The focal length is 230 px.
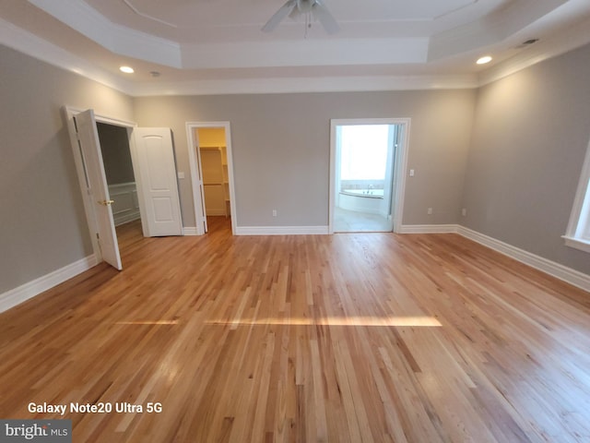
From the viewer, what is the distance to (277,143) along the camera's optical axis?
4.37 m

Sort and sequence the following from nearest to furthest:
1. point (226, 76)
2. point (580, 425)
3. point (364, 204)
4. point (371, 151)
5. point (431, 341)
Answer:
point (580, 425), point (431, 341), point (226, 76), point (364, 204), point (371, 151)

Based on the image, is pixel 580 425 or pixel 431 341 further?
pixel 431 341

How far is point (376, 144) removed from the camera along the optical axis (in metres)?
8.58

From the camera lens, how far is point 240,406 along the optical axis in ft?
4.39

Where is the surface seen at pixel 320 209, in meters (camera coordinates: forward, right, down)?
(4.63, 0.51, -0.23)

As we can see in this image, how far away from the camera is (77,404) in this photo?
135 cm

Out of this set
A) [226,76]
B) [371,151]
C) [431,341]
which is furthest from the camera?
[371,151]

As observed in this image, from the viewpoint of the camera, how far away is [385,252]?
12.0ft

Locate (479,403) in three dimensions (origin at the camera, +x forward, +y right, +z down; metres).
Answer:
(1.33, 1.07, 1.06)

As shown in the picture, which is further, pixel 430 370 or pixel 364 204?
pixel 364 204

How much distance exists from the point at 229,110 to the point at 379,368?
445cm

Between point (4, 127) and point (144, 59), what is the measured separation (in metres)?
1.81

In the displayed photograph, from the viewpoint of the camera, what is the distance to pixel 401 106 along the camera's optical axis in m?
4.17

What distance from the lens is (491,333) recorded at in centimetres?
189

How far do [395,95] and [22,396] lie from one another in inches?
218

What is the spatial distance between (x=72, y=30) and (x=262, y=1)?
2.07 meters

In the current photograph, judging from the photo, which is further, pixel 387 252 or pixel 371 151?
pixel 371 151

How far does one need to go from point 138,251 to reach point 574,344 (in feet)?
17.2

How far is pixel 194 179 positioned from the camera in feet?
14.9

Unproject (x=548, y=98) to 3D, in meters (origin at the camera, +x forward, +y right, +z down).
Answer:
(2.88, 3.17, -1.54)

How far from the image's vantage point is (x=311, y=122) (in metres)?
4.27

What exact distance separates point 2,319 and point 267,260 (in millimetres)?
2676
